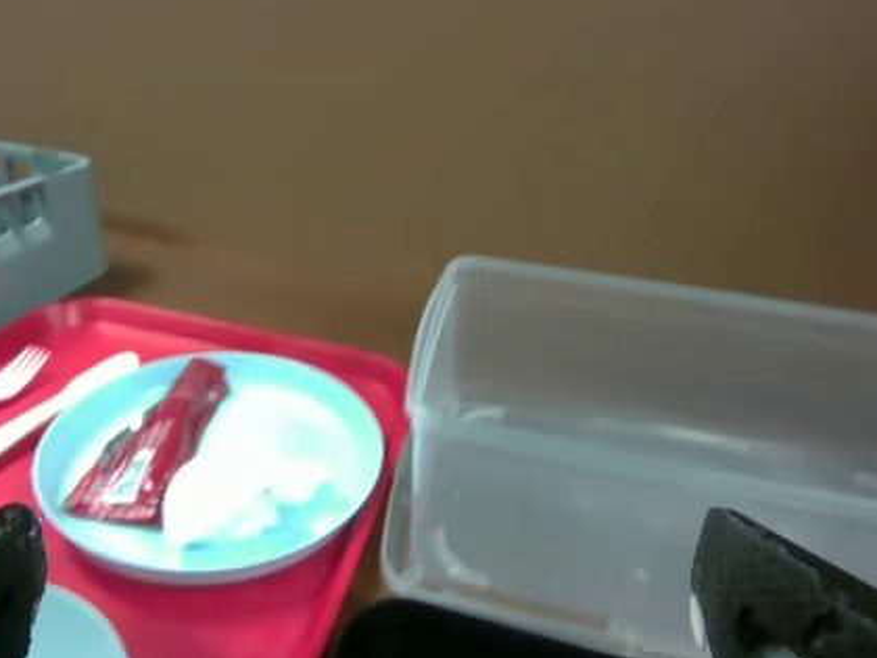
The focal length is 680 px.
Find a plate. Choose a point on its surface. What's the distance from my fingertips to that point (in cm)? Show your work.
Where the fingertips would meet: pixel (368, 539), depth ~ 9.5 cm
Plate: pixel (289, 400), depth ~ 42.9 cm
Ahead = object depth - fingertip depth = 42.9 - 9.5 = 33.4 cm
Right of the fingertips ~ -5.1 cm
Down from the fingertips ~ 3.5 cm
Straight-line distance = sqrt(ahead**2 + right**2 + down**2) = sqrt(33.4**2 + (-5.1)**2 + 3.5**2) = 34.0 cm
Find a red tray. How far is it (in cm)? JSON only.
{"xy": [257, 623], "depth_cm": 29.0}
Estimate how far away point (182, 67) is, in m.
0.62
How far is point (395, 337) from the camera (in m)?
0.54
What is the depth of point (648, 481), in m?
0.25
